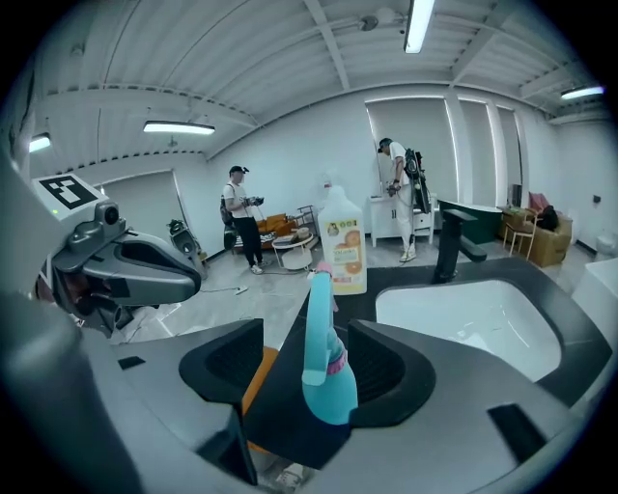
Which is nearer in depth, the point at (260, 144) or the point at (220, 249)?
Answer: The point at (260, 144).
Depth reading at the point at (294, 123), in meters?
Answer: 2.23 metres.
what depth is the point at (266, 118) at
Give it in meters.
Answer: 2.16 metres.
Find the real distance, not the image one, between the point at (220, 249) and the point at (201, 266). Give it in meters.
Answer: 1.38 metres.
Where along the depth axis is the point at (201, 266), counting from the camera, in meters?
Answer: 2.34 metres.
